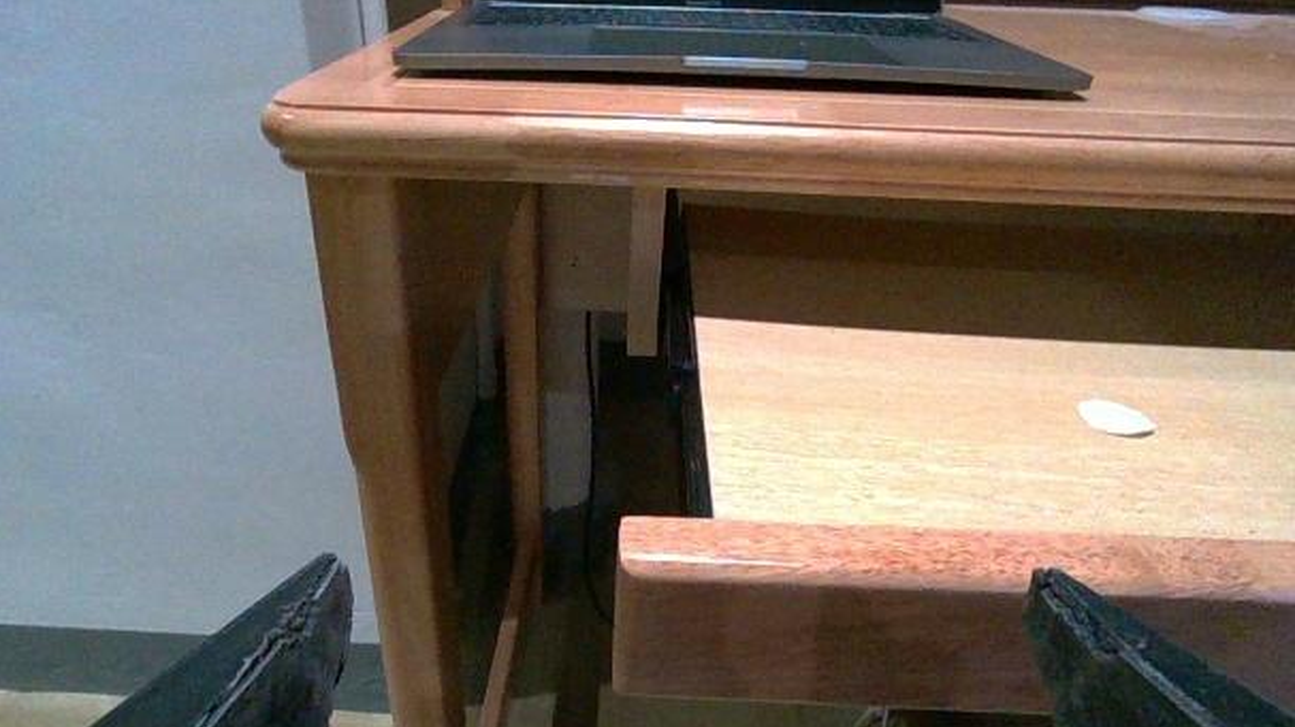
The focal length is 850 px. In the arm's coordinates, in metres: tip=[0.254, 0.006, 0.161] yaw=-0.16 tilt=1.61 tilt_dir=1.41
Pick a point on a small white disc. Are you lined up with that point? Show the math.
Small white disc: at (1118, 418)
Spot straight below the gripper: below the picture
Gap right in the picture ≈ 0.169 m
Gap up in the picture ≈ 0.178 m
Picture right, in the arm's axes = (cos(yaw), sin(yaw)) = (cos(-0.16), sin(-0.16)) = (0.987, -0.159)
Picture up, in the arm's axes = (-sin(yaw), cos(yaw)) = (0.159, 0.987)
Move = gap right * picture right + gap up * picture up = 0.169 * (0.987, -0.159) + 0.178 * (0.159, 0.987) = (0.195, 0.149) m
Goal = tip + move = (0.254, 0.006) + (0.195, 0.149) = (0.449, 0.155) m
Distance to move = sqrt(0.195^2 + 0.149^2) = 0.245 m
Lined up (within 0.02 m)? 0.245 >= 0.02, so no
